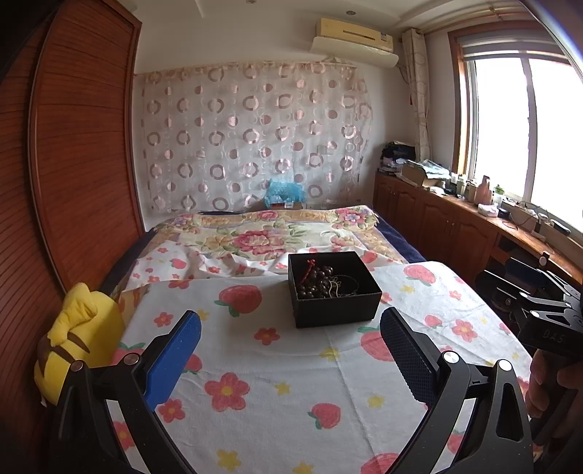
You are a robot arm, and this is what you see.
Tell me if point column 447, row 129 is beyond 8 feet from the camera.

no

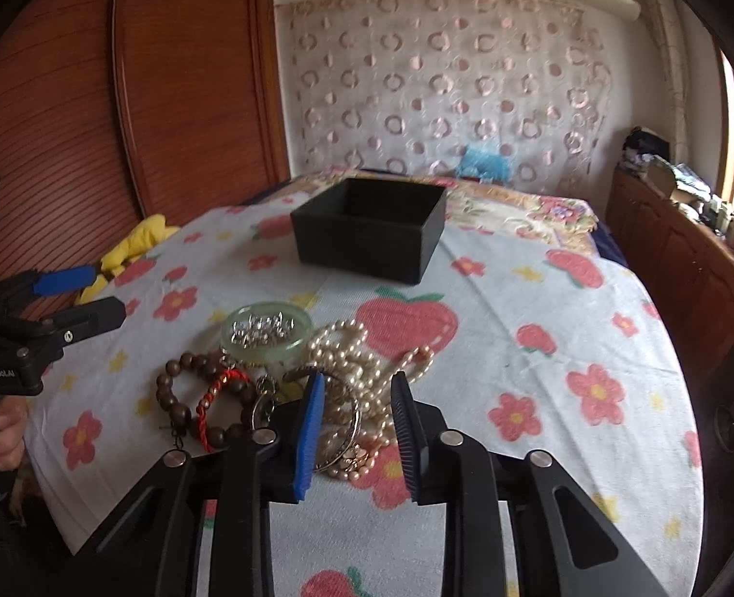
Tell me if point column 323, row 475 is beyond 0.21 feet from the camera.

yes

